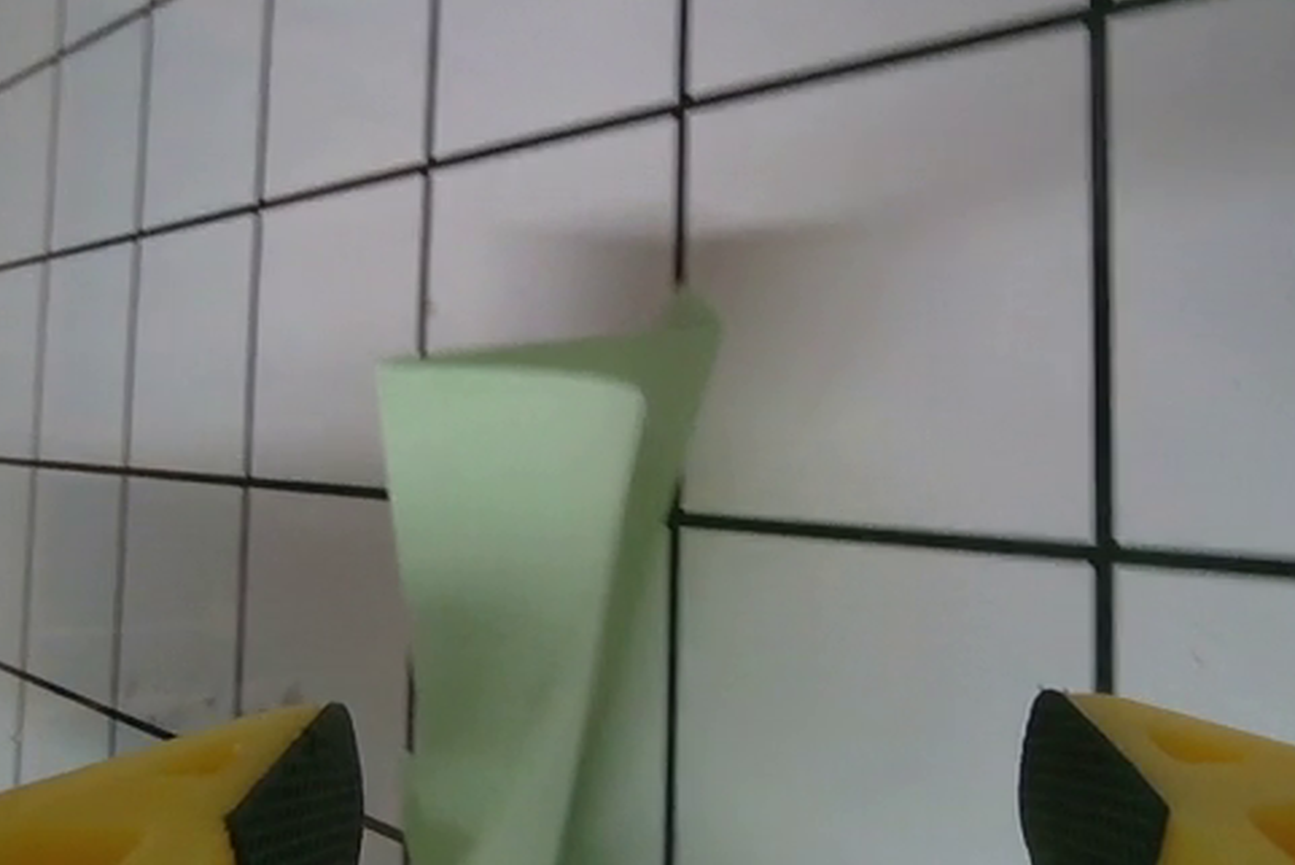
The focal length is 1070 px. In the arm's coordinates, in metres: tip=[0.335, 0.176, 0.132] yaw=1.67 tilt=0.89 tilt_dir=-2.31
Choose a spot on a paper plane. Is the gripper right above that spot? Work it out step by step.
Paper plane: at (520, 623)
Going straight down, the gripper lands at: (1133, 630)
Gap right in the picture ≈ -0.124 m
Gap up in the picture ≈ -0.001 m
Picture right, in the arm's axes = (cos(yaw), sin(yaw)) = (cos(1.67), sin(1.67)) = (-0.099, 0.995)
Picture up, in the arm's axes = (-sin(yaw), cos(yaw)) = (-0.995, -0.099)
Move = gap right × picture right + gap up × picture up = -0.124 × (-0.099, 0.995) + (-0.001) × (-0.995, -0.099) = (0.013, -0.123) m
New position = tip + move = (0.335, 0.176) + (0.013, -0.123) = (0.348, 0.053) m
Length of the move = √(0.013² + (-0.123)²) = 0.124 m
Lined up (within 0.02 m)? 0.124 ≥ 0.02, so no
